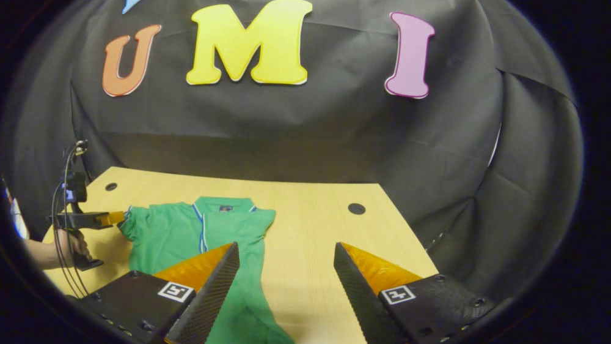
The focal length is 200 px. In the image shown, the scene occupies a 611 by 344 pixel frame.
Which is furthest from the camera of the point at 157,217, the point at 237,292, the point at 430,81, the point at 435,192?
the point at 435,192

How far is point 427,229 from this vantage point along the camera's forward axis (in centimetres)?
69.0

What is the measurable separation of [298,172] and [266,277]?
1.319 ft

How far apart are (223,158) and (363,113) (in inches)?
17.87

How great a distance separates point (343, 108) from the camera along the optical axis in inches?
19.96

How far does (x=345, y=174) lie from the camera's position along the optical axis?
0.676 m

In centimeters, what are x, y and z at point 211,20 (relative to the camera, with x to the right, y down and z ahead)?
(-25.4, -48.1, 33.7)

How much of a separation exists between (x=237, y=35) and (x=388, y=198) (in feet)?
2.450

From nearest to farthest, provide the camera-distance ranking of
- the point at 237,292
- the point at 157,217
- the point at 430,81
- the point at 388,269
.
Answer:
the point at 388,269 < the point at 237,292 < the point at 157,217 < the point at 430,81

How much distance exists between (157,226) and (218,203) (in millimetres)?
195

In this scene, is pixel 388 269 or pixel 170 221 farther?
pixel 170 221

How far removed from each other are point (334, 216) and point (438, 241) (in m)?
0.609

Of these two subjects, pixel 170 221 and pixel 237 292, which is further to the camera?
pixel 170 221

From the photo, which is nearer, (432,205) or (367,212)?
(367,212)

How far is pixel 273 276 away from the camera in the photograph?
333 millimetres

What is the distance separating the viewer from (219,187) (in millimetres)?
591

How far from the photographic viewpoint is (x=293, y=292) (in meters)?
0.304

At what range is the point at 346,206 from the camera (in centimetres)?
58.3

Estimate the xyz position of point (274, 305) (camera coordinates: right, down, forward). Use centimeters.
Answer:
(-4.9, 27.3, 27.1)

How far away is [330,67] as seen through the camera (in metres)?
0.442

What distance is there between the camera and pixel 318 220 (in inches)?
20.20

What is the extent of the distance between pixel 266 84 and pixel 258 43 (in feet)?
0.449

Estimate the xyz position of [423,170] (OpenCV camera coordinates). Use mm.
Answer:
(431, 0, 617)
